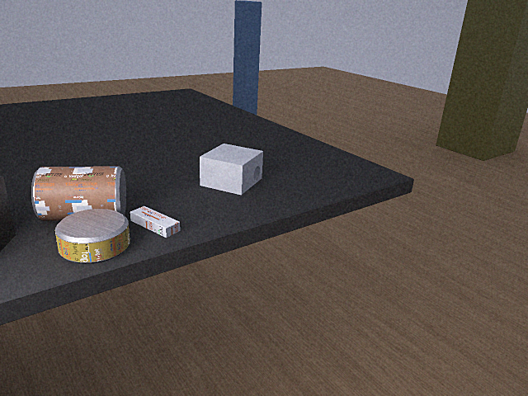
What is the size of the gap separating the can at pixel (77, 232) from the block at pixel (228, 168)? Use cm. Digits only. 19.2
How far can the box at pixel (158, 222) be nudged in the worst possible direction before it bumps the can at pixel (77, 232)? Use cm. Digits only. 3.1
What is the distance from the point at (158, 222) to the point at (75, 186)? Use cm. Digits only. 11.7
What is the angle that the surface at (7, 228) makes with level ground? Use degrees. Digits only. 90
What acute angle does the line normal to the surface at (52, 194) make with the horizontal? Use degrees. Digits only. 23
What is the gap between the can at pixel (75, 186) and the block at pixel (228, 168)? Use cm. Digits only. 13.2
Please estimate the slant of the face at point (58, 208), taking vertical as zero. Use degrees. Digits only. 8
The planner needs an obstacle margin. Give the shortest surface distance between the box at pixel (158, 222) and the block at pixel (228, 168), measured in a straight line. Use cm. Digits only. 13.4
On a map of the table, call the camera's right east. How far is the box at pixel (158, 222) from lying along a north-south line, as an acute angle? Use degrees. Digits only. 55
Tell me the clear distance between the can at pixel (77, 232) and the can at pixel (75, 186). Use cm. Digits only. 0.5
